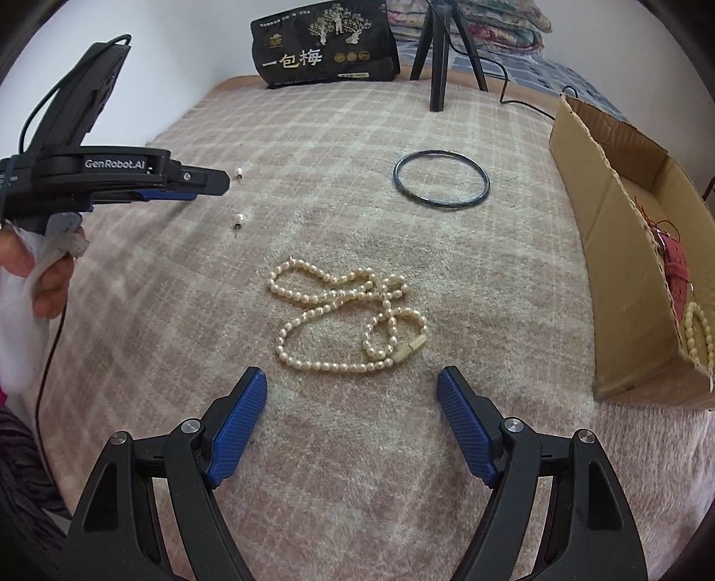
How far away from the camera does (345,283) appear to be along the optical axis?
14.1 cm

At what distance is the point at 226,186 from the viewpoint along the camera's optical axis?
0.571 feet

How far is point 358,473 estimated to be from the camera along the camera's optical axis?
0.316ft

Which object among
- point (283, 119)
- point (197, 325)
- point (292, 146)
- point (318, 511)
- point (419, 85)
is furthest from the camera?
point (419, 85)

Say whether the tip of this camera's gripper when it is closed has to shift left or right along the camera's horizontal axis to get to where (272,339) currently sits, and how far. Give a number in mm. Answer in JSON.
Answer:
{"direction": "left", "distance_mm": 40}

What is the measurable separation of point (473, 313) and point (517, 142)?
202 millimetres

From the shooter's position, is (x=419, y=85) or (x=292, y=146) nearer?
(x=292, y=146)

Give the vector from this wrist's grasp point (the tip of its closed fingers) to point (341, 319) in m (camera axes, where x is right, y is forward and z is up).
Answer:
(-0.006, 0.002, 0.026)

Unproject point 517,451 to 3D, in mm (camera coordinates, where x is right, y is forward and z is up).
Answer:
(46, 58, -43)

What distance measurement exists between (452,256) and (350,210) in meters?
0.07

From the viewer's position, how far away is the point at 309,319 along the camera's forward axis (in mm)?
133

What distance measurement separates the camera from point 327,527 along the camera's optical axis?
0.279ft

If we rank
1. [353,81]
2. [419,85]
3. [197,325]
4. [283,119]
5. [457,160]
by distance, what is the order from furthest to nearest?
[353,81]
[419,85]
[283,119]
[457,160]
[197,325]

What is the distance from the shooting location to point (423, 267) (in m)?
0.14

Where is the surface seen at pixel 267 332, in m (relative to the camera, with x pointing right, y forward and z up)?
(-0.043, 0.134, -0.018)

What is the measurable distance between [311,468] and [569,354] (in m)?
0.13

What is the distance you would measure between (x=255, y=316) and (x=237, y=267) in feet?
0.13

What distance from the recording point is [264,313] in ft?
0.46

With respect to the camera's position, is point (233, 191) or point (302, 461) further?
point (233, 191)

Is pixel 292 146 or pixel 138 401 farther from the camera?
pixel 292 146

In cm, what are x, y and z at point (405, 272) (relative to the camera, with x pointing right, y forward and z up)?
(2.7, 13.9, 1.2)

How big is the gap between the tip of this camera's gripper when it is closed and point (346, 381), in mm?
13

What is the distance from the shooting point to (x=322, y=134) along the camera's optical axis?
231mm

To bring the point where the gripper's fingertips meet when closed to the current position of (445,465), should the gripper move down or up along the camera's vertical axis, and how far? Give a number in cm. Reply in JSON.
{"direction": "down", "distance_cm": 3.2}

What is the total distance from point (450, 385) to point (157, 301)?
0.606 ft

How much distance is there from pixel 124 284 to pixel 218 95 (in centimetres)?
47.8

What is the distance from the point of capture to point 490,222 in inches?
5.91
